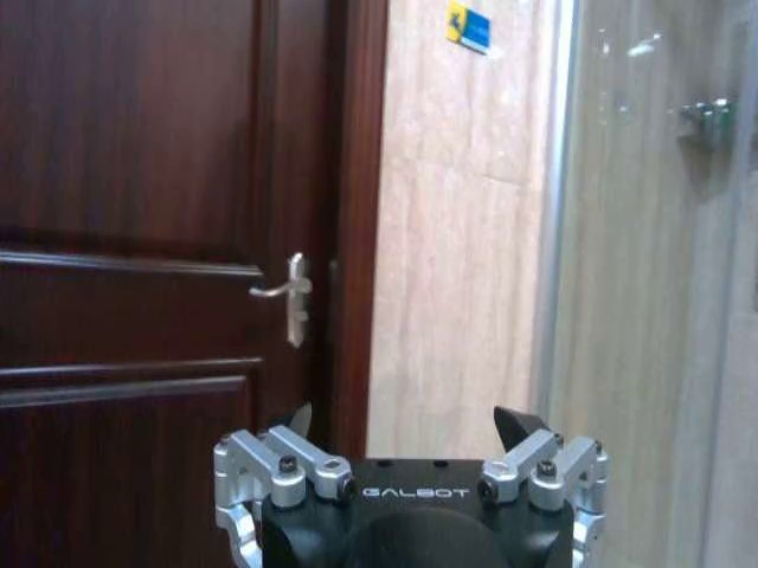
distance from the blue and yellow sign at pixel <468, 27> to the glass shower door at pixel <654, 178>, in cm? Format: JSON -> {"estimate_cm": 48.1}
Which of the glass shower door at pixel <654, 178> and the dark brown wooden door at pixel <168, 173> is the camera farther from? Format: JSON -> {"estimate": "glass shower door"}
